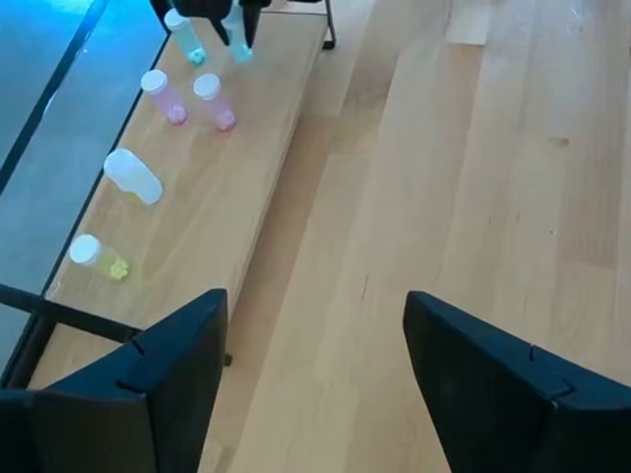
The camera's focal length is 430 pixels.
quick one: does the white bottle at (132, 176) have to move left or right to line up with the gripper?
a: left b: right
b: right
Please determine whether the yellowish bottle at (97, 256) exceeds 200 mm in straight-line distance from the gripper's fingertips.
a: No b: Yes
b: Yes
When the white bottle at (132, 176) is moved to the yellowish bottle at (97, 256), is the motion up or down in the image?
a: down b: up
a: down
